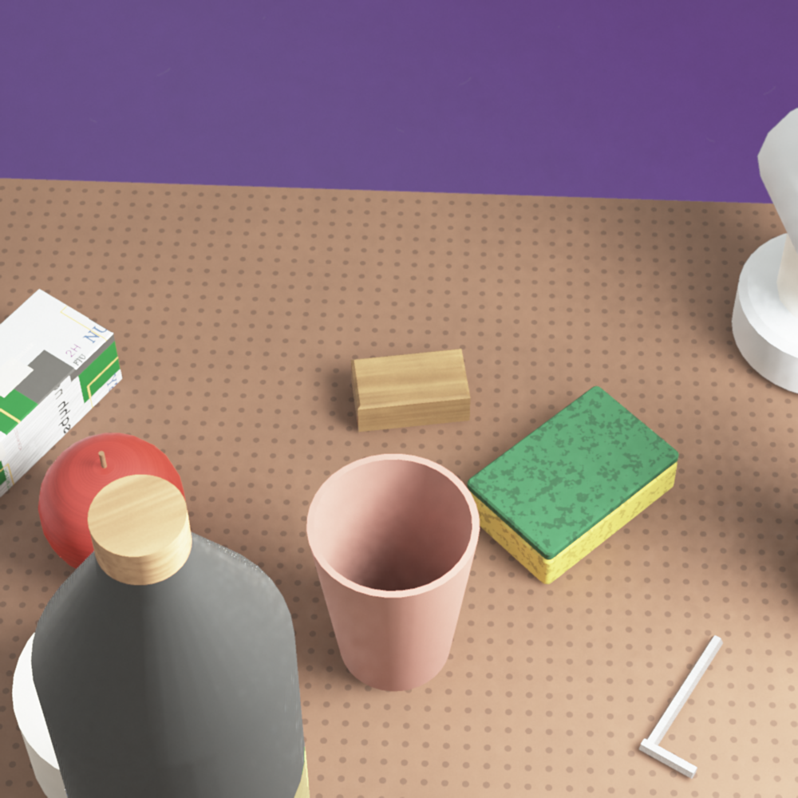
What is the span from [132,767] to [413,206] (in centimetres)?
52.1

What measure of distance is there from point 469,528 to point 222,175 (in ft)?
5.116

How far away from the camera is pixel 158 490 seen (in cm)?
62.0

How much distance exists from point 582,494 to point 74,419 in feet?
0.850

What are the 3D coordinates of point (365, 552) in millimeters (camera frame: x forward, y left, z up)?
(928, 16, -70)

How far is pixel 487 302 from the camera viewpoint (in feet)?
3.514

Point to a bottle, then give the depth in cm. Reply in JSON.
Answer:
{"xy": [168, 661], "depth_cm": 63.5}

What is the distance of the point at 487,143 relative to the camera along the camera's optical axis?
7.909ft

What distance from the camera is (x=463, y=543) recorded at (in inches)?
35.00

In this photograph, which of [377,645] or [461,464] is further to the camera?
[461,464]

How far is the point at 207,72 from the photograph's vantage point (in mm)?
2487

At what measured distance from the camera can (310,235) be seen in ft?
3.610

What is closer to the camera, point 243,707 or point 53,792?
point 243,707

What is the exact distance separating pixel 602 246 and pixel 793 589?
0.231 meters

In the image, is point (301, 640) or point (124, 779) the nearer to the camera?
point (124, 779)

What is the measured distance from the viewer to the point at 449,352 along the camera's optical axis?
1.023m

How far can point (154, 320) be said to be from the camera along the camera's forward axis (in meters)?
1.065

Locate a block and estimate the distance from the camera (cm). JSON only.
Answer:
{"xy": [410, 390], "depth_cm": 100.8}

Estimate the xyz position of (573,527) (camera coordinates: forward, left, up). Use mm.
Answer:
(951, -82, -60)
